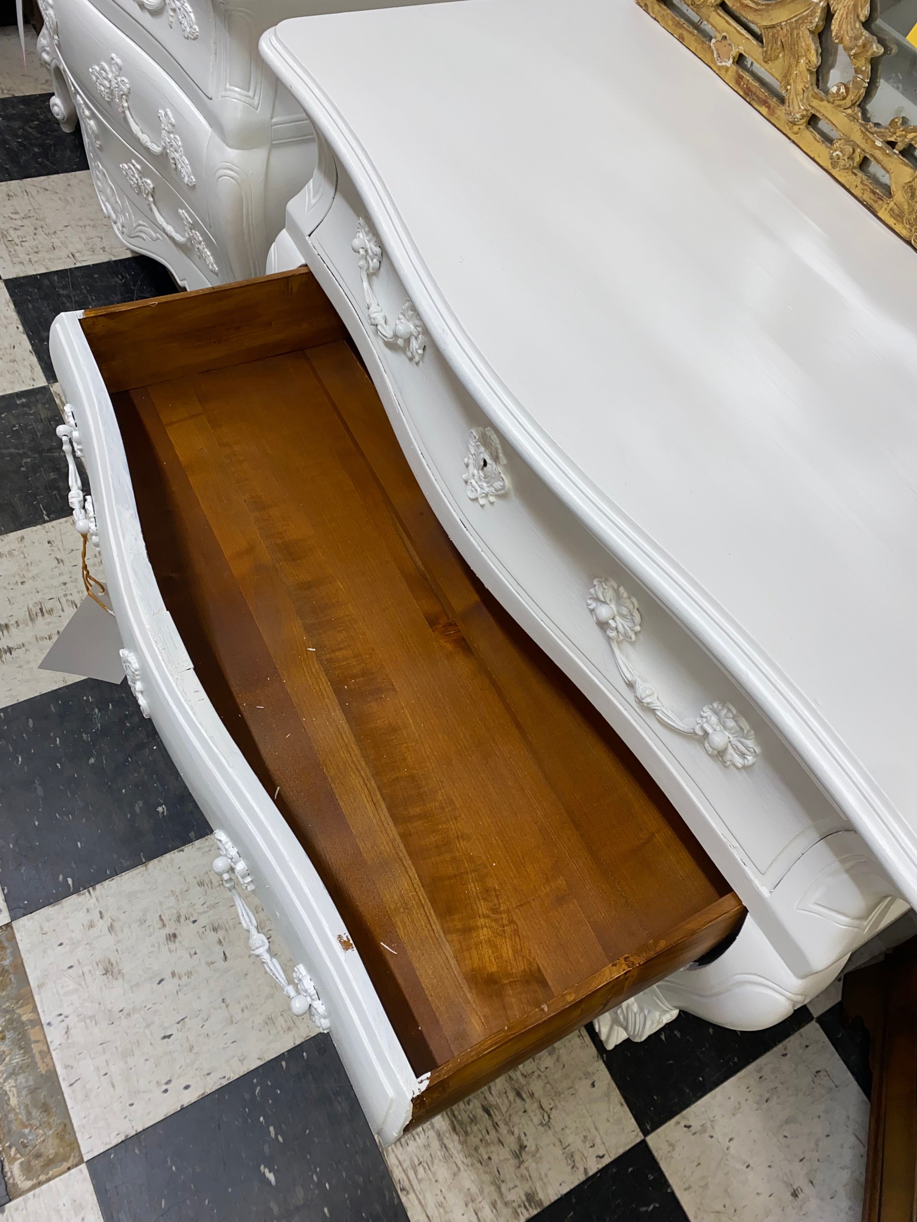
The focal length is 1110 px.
distance from camera to the carved scroll foot at (635, 1018)? In m, please.
Answer: ~1.055 metres
0.6 metres: is the white floor tile at (153, 995) farther than that from the camera?
Answer: Yes
Is the separation between the point at (853, 84) and the camera under 0.56 metres?
Answer: No
From the camera, how far is the point at (517, 662)? In m, please.
Answer: ~0.952 metres
